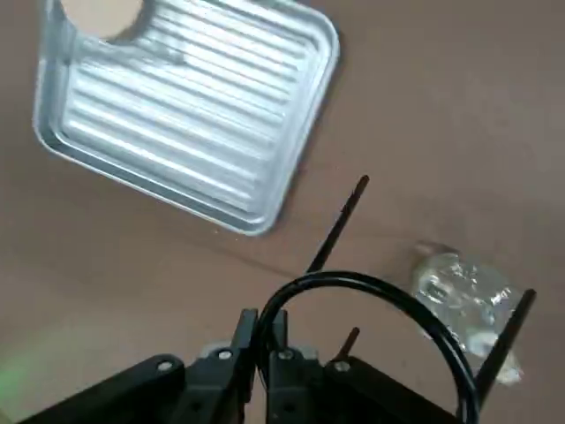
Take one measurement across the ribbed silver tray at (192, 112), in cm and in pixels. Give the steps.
Real size: about 26.3 cm
Edge pixels: (43, 31), (308, 133)
Size in pixels = sqrt((308 - 43)^2 + (133 - 31)^2) = 284 px
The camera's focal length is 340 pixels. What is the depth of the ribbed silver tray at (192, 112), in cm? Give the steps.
Depth = focal length * real size / size in pixels = 340 * 26.3 / 284 = 31.5 cm
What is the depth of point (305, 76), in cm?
28.4
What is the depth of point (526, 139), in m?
0.269
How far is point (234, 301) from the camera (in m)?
0.363
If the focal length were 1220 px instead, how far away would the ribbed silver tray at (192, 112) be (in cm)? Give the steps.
Depth = focal length * real size / size in pixels = 1220 * 26.3 / 284 = 113.0 cm
